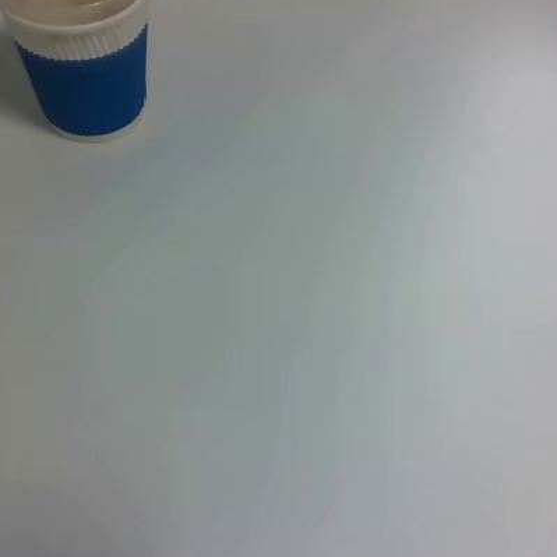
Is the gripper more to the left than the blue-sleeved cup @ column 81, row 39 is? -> no
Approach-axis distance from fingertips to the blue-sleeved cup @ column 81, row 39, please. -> 31.0 centimeters
